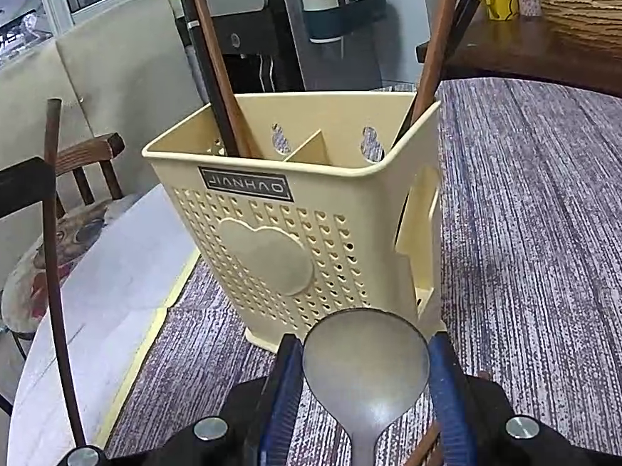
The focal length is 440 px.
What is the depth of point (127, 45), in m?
0.839
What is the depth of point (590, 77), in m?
0.621
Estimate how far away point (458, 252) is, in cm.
32.8
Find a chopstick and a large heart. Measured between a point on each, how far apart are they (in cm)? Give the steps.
Chopstick: pixel (420, 453), depth ≈ 20.7 cm
Large heart: pixel (269, 254), depth ≈ 20.2 cm
Offset in the image plane ≈ 12.8 cm
Depth offset = 20.7 − 20.2 = 0.5 cm
Distance = √(offset in the image plane² + depth offset²) = √(12.8² + 0.5²) = 12.8 cm
